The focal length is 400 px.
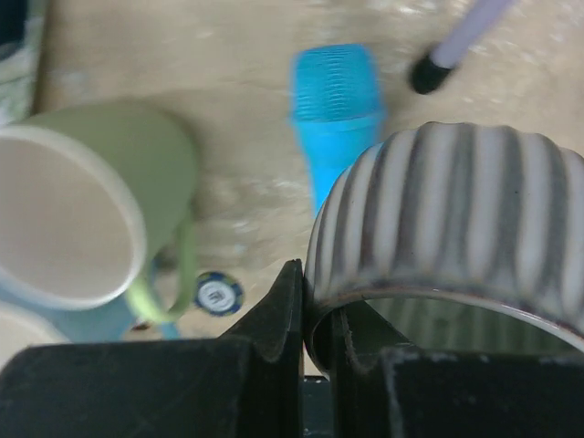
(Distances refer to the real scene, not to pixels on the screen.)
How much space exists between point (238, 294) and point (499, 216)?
23.7cm

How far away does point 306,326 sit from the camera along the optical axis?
0.087 meters

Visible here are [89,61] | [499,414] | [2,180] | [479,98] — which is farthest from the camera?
[89,61]

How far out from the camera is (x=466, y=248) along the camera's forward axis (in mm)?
82

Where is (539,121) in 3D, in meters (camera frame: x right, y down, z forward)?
(0.143, -0.056, 0.217)

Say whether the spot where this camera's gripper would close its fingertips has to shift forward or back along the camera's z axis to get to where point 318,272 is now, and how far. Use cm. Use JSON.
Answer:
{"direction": "back", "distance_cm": 4.2}

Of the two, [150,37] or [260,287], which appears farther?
[260,287]

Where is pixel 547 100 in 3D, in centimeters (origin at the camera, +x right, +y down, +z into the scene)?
(14.4, -6.7, 21.2)

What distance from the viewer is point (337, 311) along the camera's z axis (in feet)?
0.310

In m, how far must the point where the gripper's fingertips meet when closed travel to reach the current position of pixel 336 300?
0.054

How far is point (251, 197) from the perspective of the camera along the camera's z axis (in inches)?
10.35

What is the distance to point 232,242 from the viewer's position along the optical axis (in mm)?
280

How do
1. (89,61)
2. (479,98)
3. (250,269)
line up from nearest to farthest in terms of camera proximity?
(479,98)
(89,61)
(250,269)

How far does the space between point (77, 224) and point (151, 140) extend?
2.46 inches

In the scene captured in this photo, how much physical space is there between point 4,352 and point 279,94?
201 millimetres

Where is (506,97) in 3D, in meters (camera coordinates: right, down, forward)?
(0.121, -0.069, 0.214)

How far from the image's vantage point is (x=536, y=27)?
19.7cm

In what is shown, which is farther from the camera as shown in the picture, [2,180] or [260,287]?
[260,287]

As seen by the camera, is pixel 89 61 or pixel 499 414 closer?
pixel 499 414

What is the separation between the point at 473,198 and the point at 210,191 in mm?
201

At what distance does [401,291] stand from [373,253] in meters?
0.012

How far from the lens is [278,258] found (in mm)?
281

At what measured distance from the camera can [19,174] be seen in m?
0.186

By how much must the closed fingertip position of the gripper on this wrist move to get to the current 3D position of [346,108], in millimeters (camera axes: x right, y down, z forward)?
(16, -80, 37)

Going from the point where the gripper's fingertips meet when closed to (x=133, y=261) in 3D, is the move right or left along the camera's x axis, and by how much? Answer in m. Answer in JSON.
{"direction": "left", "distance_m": 0.075}

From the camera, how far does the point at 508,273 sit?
0.079m
